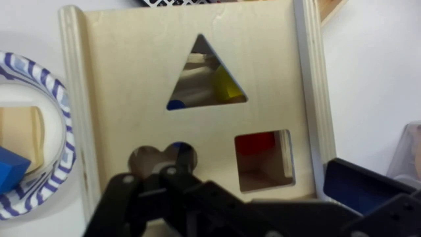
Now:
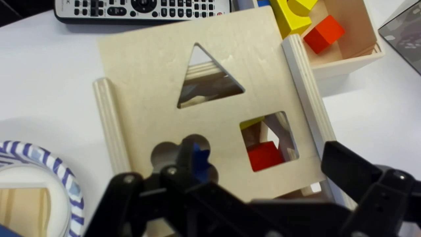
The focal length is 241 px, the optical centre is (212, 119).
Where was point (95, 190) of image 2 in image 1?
hidden
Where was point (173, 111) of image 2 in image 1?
moved
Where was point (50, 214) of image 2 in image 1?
[44, 133]
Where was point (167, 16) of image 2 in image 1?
out of view
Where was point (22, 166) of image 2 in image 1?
[7, 83]
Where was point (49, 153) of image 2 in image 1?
[34, 63]
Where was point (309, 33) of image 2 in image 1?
out of view
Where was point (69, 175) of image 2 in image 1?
[59, 87]
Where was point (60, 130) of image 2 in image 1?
[44, 45]
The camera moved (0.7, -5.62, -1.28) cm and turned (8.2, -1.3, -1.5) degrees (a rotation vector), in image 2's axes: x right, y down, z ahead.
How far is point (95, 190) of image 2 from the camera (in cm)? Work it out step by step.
In image 1: hidden, so can't triangulate
Depth by eye: about 26.9 cm
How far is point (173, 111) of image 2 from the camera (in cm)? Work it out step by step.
In image 1: it moved, so can't triangulate
Depth by eye: about 15.7 cm
